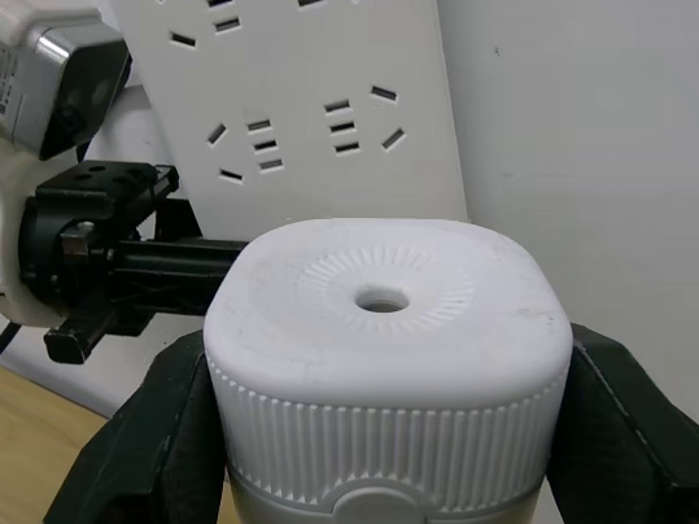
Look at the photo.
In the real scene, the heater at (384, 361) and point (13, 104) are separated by 13.6 cm, point to point.
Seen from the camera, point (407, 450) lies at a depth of 6.7 cm.
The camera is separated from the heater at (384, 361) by 6.7 cm.
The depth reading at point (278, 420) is 6.8 cm.
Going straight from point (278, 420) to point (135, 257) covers 11.0 cm.
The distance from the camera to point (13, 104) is 14.0 cm.
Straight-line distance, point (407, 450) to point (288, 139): 12.3 cm.
